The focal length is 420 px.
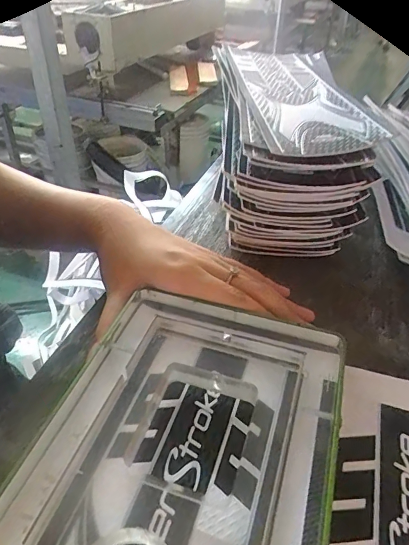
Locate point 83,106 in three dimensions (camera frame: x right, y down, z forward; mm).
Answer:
(-496, -682, 1748)

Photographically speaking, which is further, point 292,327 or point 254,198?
point 254,198

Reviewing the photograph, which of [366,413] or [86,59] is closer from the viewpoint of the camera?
[366,413]

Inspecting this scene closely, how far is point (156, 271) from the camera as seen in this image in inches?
10.99

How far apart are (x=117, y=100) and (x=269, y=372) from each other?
167.0cm

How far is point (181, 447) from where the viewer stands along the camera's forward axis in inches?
8.60

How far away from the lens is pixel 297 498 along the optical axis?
18.9 centimetres

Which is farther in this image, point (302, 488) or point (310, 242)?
point (310, 242)

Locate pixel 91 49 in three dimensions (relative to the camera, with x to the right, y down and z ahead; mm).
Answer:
(-441, -872, 1663)

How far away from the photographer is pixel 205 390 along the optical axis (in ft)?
0.800

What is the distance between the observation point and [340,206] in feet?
1.025

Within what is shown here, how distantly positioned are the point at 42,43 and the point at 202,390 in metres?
0.968

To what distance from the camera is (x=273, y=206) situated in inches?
12.56

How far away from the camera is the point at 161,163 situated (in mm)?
2575

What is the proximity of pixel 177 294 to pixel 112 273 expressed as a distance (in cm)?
5.0

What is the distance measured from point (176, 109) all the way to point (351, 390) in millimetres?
1765

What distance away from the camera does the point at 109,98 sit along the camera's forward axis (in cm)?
169.1

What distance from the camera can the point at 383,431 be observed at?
229 millimetres

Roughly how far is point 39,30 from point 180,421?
0.976 metres

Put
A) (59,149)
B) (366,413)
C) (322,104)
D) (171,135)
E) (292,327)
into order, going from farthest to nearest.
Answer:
(171,135) > (59,149) > (322,104) > (292,327) > (366,413)

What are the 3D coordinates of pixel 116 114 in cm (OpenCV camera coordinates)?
(-35.1, -63.1, 169.2)

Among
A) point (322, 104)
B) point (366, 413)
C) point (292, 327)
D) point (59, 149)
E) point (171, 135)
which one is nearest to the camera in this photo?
point (366, 413)

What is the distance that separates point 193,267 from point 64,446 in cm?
12.9
